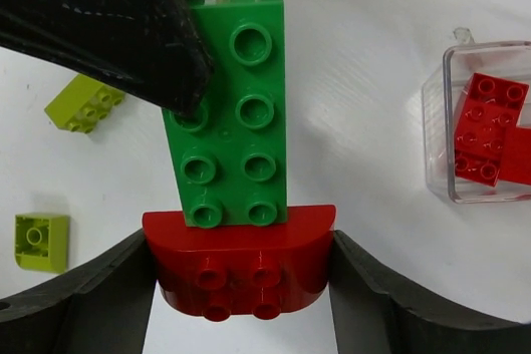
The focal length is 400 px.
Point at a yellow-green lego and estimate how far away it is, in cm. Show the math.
Position in the image: (86, 100)
Edges: (67, 86), (100, 119)
Span in the image = √((100 - 67)² + (119 - 86)²) = 47 px
True span ≈ 3.3 cm
Distance from the camera = focal length · true span / span in the image = 400 · 3.3 / 47 = 28.1 cm
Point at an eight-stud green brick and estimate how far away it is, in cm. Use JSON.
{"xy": [230, 147], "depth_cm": 10.6}
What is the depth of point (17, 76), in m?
0.318
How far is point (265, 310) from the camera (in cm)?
12.8
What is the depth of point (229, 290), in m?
0.125
